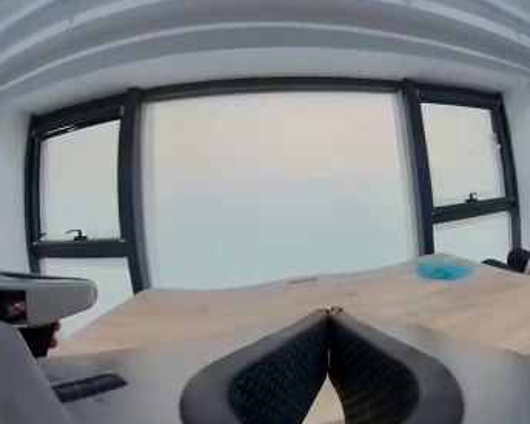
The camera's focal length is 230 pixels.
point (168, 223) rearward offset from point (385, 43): 17 inches.
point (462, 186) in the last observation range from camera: 46 inches.
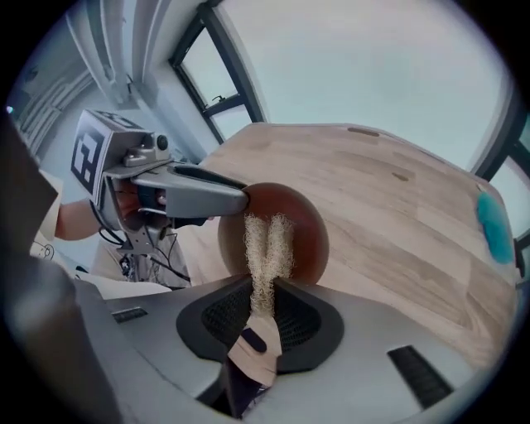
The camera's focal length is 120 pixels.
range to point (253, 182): 14 inches.
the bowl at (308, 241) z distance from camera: 4 inches.
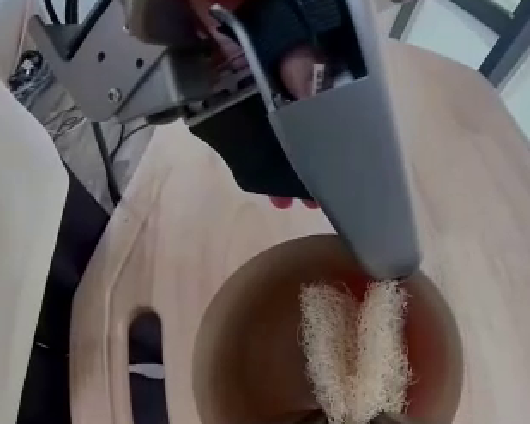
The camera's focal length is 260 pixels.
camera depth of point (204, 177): 10 inches.
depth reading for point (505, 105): 18 inches.
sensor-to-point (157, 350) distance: 7 inches.
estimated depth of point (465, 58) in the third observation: 34 inches.
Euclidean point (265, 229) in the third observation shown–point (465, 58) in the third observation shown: 49 inches.
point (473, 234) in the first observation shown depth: 46 inches.
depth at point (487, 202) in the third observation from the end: 44 inches.
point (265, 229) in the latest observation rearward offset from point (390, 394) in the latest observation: 6 inches.
